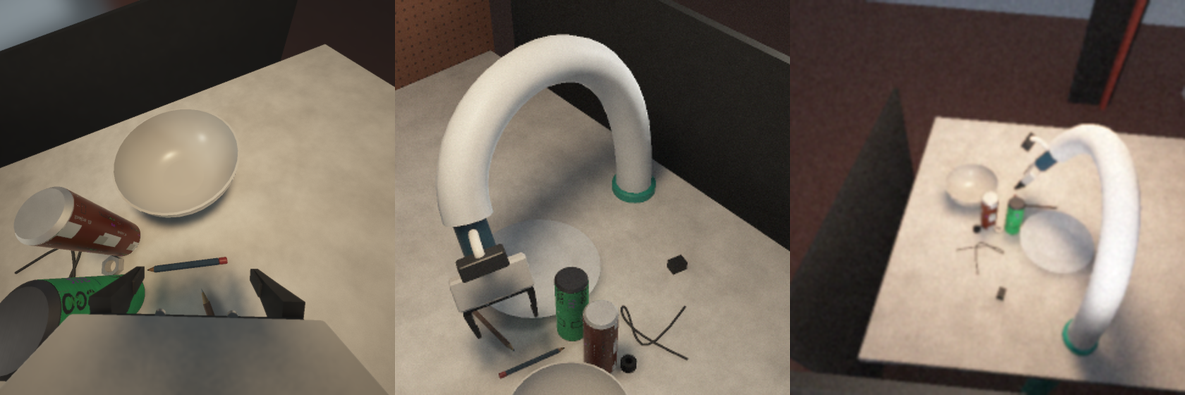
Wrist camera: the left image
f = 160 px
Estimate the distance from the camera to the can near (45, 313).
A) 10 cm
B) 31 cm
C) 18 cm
A

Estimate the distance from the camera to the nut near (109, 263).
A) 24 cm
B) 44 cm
A

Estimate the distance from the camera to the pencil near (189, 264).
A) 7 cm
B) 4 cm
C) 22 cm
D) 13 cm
C

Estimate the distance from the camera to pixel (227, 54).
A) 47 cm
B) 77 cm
A

